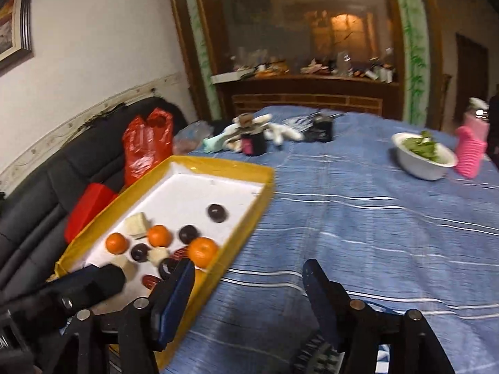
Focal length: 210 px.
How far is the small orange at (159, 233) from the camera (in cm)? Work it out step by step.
True size ≈ 2.9 cm
Edge pixels: (159, 224), (159, 246)
Size in pixels = 246 - 224 = 22 px
Distance = focal length * true size / size in pixels = 210 * 2.9 / 22 = 27.7 cm
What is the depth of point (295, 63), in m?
1.157
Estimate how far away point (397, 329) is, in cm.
5.6
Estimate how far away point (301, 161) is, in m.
0.407
